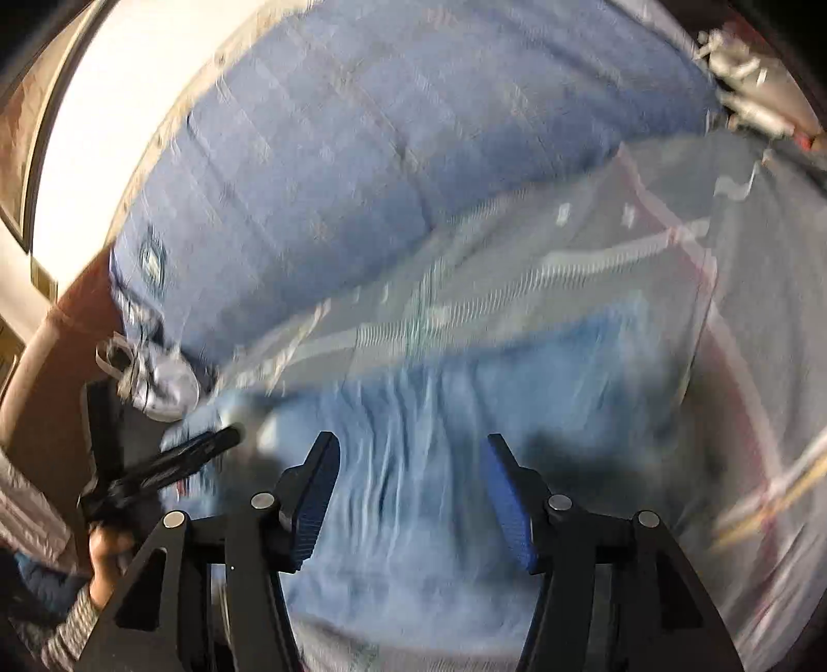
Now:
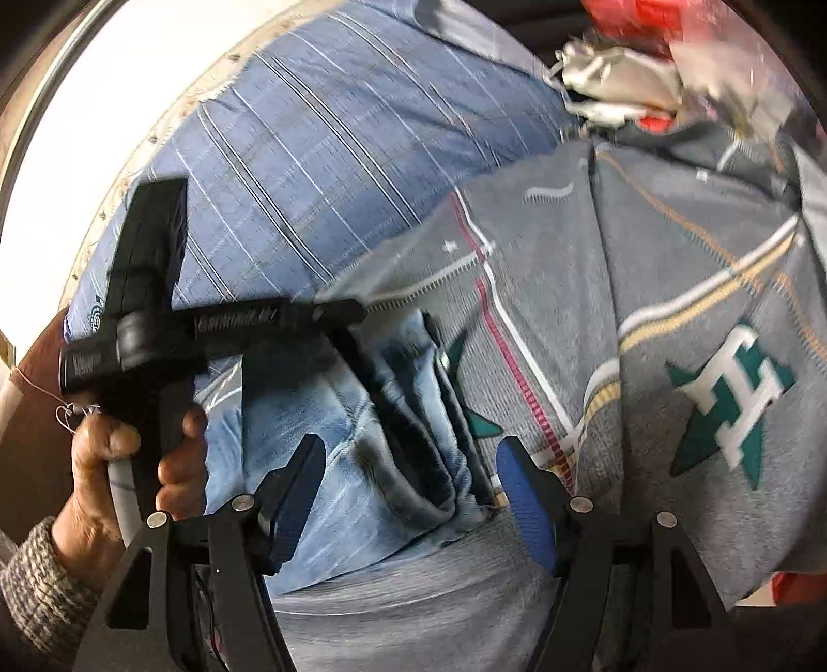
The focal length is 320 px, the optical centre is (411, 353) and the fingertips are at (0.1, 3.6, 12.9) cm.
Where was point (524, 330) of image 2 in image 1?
[739, 350]
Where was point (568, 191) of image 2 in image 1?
[745, 192]
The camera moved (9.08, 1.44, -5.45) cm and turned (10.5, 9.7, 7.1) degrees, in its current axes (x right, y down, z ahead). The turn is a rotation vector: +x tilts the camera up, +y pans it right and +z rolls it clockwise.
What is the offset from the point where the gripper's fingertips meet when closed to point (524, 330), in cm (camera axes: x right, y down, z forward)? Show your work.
Same point in image 1: (739, 350)
Lens distortion: too large to triangulate
Depth by eye ~ 18.6 cm
Right of the camera ~ 6.9 cm
Down from the camera ~ -1.4 cm
From the fingertips = (right, down, depth) - fingertips = (6.9, -1.4, 18.6) - (0.1, 3.6, 12.9) = (6.8, -5.0, 5.7) cm
Between the fingers? no
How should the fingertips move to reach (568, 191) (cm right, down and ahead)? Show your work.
Same point in image 1: (745, 192)
Lens distortion: too large to triangulate
Depth by eye ~ 24.4 cm
Right of the camera ~ 14.6 cm
Down from the camera ~ -15.1 cm
From the fingertips = (right, down, depth) - fingertips = (14.6, -15.1, 24.4) - (0.1, 3.6, 12.9) = (14.5, -18.7, 11.5) cm
Between the fingers? no
